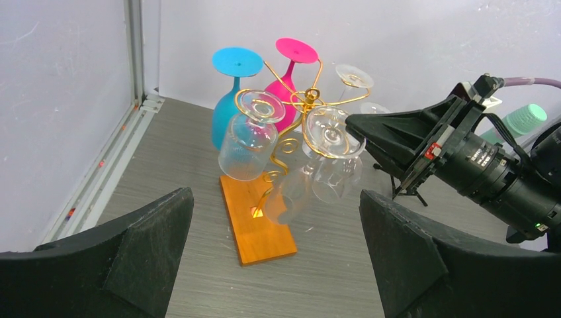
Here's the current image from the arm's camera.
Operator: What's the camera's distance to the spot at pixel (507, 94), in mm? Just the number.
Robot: 785
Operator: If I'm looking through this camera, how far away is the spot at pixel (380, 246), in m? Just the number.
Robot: 0.12
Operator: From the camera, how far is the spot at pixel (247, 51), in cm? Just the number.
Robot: 44
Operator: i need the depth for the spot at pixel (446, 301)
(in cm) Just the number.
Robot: 7
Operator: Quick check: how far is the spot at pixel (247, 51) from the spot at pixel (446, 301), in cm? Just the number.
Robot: 43
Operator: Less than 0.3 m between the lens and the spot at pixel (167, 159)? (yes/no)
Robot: No.
